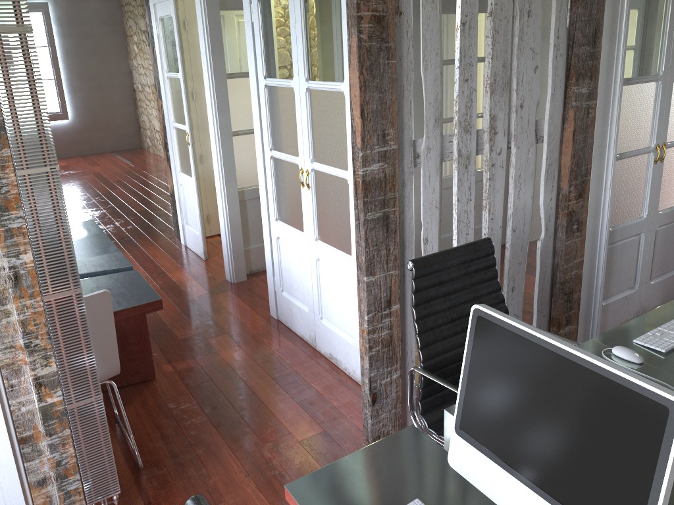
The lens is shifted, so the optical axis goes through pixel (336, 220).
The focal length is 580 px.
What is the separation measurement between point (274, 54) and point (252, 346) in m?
1.78

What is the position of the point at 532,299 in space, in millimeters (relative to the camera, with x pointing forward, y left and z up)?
(4117, -1383, -563)

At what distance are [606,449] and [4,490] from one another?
1853 millimetres

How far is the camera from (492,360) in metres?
1.30

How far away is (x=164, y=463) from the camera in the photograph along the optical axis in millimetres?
2661

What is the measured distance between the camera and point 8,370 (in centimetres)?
182

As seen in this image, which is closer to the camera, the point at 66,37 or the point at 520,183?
the point at 520,183

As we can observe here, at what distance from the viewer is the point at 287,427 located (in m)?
2.87

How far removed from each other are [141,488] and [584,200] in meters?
2.57

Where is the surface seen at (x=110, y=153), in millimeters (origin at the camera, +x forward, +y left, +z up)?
(10874, 4231, 1240)

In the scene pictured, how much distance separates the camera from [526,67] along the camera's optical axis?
269 centimetres

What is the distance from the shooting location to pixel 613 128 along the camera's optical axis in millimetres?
3064

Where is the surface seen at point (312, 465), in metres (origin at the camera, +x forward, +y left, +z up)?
(2.61, 0.11, -1.10)

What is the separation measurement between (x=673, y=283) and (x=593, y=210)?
125 cm

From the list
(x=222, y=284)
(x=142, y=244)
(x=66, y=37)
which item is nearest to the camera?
(x=222, y=284)

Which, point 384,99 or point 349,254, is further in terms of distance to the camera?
point 349,254

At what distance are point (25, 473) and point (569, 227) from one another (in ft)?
8.73

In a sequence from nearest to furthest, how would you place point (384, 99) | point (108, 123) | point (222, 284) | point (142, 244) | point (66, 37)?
point (384, 99) < point (222, 284) < point (142, 244) < point (66, 37) < point (108, 123)

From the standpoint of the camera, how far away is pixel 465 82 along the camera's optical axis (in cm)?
251

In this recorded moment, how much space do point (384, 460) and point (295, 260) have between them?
6.95 ft

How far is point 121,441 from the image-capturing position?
2.83m

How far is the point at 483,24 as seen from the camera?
560 cm

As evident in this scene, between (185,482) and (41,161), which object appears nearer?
(41,161)
